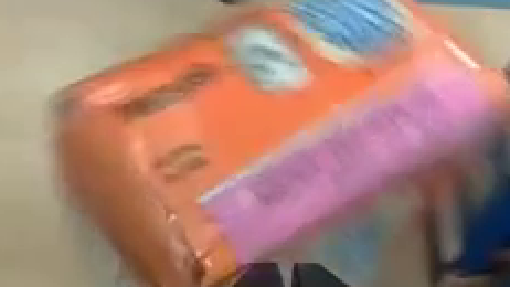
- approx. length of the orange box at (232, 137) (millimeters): 67
